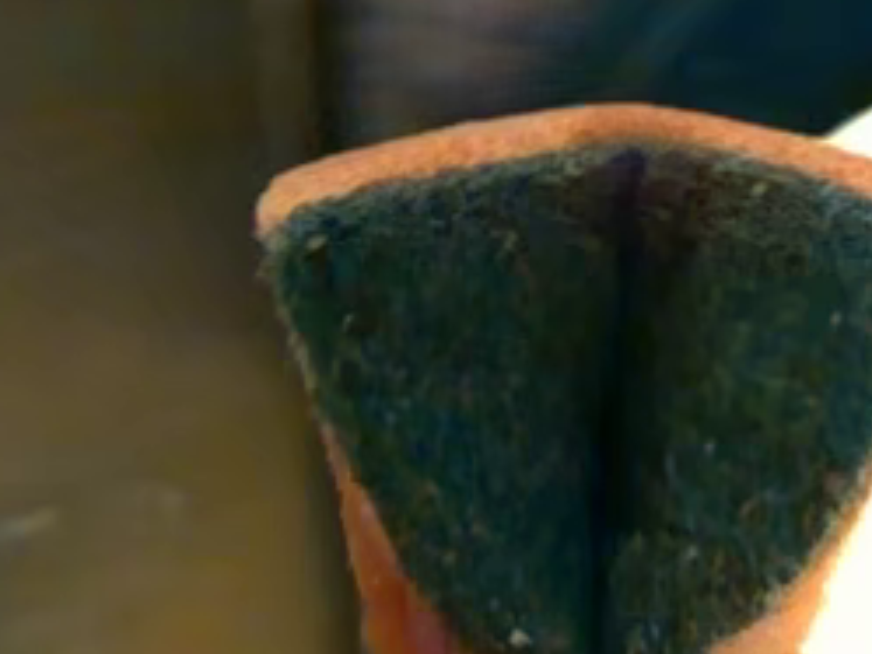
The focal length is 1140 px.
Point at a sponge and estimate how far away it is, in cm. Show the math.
Position in the image: (611, 295)
Edges: (583, 111), (713, 648)
Size in pixels = sqrt((713 - 583)^2 + (648 - 111)^2) = 553 px
Physical size: about 4.1 cm
Depth = focal length * physical size / size in pixels = 1140 * 4.1 / 553 = 8.5 cm
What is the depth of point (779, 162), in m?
0.08
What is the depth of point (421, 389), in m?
0.08
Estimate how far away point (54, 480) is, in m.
0.20
